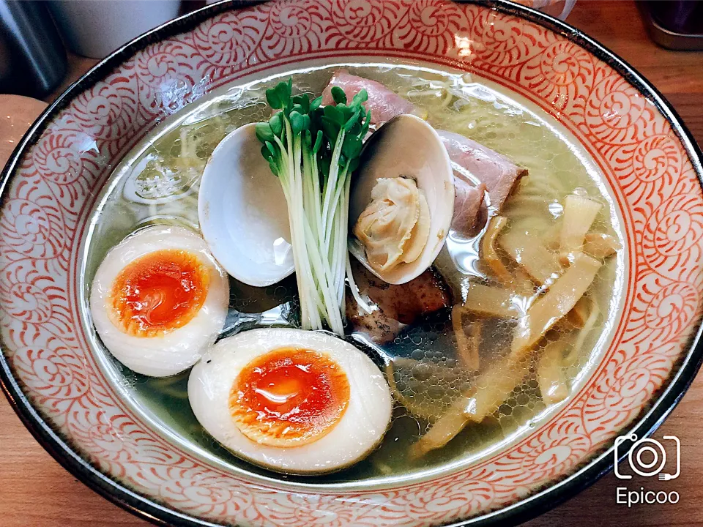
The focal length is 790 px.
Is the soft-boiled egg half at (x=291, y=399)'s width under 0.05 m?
yes
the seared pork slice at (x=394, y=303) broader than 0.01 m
yes
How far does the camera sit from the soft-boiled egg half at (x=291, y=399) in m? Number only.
0.203
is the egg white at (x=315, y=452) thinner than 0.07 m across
yes
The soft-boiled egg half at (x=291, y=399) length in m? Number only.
0.053
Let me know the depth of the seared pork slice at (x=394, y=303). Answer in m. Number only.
0.223
